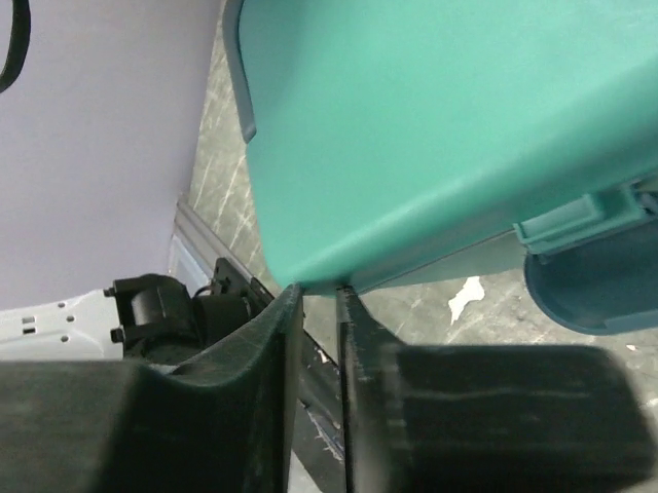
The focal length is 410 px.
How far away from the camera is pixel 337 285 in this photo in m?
0.143

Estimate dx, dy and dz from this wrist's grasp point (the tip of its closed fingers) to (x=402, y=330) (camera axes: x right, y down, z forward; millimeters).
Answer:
(53, 49, 157)

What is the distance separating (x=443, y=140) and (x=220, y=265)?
0.471m

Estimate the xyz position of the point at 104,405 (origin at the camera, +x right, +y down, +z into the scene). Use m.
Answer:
(-0.019, 0.013, 0.032)

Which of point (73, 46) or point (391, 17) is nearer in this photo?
point (391, 17)

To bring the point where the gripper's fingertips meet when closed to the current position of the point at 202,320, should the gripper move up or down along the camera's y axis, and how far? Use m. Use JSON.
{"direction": "down", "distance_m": 0.064}

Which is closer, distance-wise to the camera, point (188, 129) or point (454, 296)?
point (454, 296)

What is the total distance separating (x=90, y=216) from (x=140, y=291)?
0.976ft

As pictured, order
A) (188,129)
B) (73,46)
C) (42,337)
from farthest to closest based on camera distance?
(188,129)
(73,46)
(42,337)

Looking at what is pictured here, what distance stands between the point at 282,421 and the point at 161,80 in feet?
1.991

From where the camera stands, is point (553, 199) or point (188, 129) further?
point (188, 129)

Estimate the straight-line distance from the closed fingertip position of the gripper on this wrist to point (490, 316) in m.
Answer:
0.145

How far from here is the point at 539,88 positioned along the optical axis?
81 mm

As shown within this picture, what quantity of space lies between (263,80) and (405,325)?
0.207 metres

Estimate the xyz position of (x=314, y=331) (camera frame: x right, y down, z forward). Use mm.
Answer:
(-22, 85, 392)

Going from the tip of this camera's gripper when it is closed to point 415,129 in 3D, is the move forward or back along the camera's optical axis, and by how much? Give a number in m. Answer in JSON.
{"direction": "back", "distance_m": 0.044}

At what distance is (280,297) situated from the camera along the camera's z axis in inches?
5.13

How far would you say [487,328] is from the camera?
253 mm

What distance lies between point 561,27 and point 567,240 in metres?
0.049

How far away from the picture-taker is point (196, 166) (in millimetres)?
623

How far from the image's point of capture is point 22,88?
0.496 m

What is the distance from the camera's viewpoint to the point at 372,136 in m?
0.117

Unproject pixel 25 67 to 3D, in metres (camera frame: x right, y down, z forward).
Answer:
(-0.381, -0.216, 0.489)

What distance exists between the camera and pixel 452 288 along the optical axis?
0.895 feet

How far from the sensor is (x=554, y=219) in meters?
0.098

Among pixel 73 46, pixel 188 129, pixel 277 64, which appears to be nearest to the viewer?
pixel 277 64

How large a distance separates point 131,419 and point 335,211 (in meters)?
0.098
